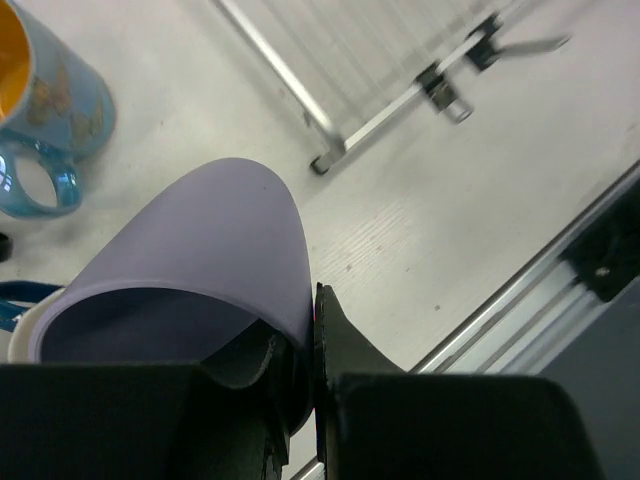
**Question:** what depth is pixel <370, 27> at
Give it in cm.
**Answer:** 33.5 cm.

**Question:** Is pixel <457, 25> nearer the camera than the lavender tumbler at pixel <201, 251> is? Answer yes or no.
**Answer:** No.

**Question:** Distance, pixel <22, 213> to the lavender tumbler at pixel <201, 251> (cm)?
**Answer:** 19.3 cm.

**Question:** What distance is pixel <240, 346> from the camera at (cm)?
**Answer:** 8.9 cm.

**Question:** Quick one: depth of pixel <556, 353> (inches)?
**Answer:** 15.3 in.

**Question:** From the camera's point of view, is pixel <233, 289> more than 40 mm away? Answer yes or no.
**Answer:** Yes.

